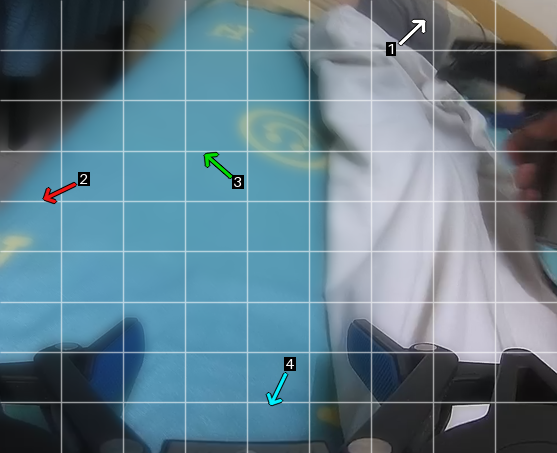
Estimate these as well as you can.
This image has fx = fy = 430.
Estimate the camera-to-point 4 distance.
approximately 6.7 in
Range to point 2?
approximately 8.1 in
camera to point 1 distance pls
approximately 22.3 in
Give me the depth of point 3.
approximately 10.4 in
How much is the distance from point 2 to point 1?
approximately 22.8 in
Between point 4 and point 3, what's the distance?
approximately 6.2 in
